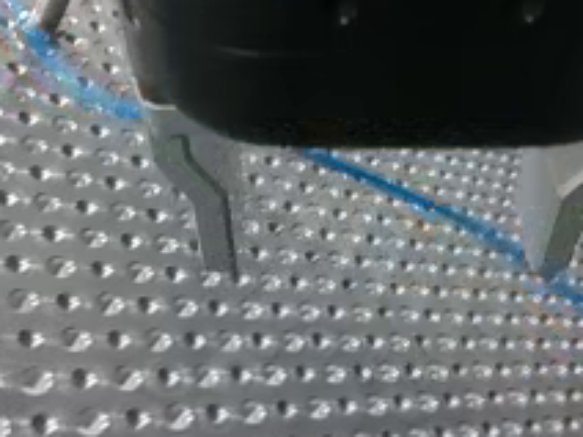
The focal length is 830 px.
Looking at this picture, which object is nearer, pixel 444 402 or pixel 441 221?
pixel 444 402

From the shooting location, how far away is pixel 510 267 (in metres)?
0.440

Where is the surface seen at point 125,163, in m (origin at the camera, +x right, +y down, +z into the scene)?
(-0.066, -0.022, 0.332)

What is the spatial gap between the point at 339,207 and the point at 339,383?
104 mm

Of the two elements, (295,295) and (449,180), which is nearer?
(295,295)

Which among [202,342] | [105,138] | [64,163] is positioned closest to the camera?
[202,342]

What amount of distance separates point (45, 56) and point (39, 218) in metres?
0.092

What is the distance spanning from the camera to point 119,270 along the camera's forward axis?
0.293 m

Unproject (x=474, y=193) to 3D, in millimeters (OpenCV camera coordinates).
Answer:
(105, -14, 475)

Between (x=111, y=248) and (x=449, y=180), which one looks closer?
(x=111, y=248)

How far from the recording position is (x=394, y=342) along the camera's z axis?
35.1 centimetres

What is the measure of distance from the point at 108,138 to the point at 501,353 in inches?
7.87

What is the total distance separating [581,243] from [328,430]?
277 mm

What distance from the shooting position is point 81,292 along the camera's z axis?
27.7cm

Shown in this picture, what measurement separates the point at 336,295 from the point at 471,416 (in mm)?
74

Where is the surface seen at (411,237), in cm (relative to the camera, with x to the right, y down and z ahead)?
(5.9, 0.9, 40.8)

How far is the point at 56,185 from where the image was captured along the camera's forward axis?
0.995 feet

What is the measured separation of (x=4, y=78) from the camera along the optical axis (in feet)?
1.075

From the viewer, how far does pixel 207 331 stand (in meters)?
0.296

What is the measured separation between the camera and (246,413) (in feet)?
0.927

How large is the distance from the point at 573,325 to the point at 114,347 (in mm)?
264

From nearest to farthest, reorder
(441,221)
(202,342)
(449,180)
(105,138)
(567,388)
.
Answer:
(202,342)
(105,138)
(567,388)
(441,221)
(449,180)

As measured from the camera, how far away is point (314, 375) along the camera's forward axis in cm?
30.9
